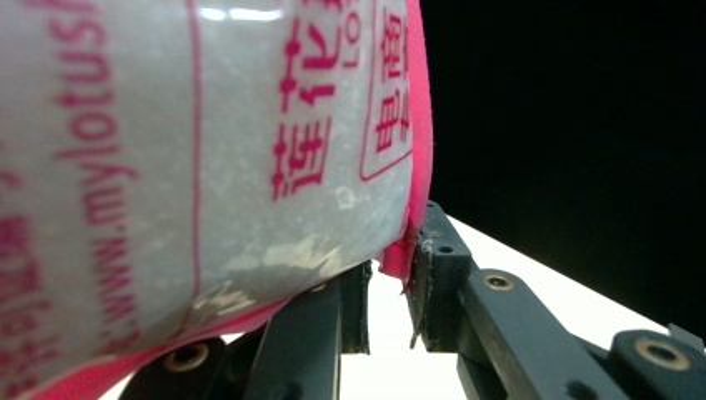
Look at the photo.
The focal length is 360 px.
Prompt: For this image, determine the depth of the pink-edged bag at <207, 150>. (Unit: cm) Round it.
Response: 4 centimetres

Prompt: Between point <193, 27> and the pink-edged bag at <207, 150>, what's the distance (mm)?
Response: 14 millimetres

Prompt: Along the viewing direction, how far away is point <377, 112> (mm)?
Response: 62 millimetres

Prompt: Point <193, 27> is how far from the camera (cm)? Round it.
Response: 4 centimetres

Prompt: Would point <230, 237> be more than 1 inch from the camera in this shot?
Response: Yes

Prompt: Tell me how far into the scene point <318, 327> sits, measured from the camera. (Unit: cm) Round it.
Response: 6 centimetres

